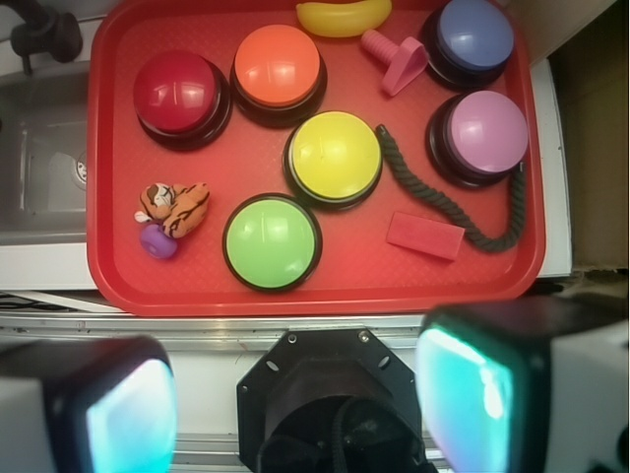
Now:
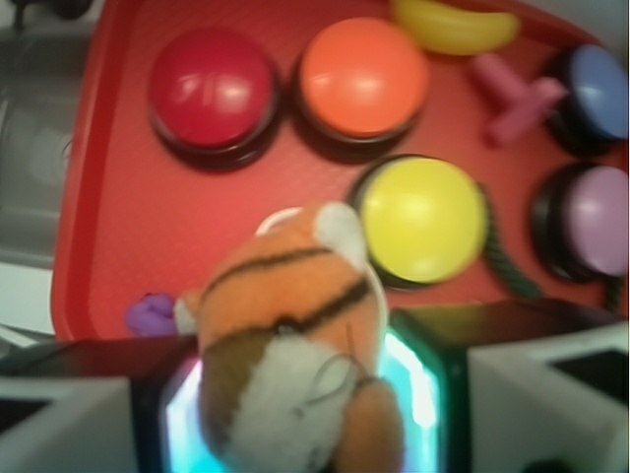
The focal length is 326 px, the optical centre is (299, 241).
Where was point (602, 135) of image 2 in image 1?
[476, 69]
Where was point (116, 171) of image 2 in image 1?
[120, 163]
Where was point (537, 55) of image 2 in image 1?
[417, 22]
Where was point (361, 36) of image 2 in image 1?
[271, 37]
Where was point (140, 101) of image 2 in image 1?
[129, 111]
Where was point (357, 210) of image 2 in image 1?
[290, 156]
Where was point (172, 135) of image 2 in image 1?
[155, 129]
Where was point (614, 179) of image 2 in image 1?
[483, 100]
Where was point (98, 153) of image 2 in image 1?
[106, 152]
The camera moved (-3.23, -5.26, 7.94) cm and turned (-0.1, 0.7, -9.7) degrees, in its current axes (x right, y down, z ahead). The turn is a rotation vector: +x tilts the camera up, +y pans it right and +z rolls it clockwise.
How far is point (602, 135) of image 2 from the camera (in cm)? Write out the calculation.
Same point in image 1: (476, 69)
Lens distortion: too large to triangulate
Depth ≈ 19.8 cm
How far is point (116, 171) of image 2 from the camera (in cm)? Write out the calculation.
Same point in image 1: (120, 163)
Lens distortion: small
Corrected for the turn = (120, 163) rotated by (0.1, -0.7, 9.7) degrees = (131, 132)
Disparity in y = 132 - 171 = -39 px
Pixels from centre = 132 - 241 = -109 px
Depth = (focal length × move down - pixels from centre × move ahead) / disparity = (326 × (-5.26) - (-109) × 7.94) / (-39) = (-1714.76 - (-865.46)) / (-39) = -849.3 / (-39) = 21.8 cm
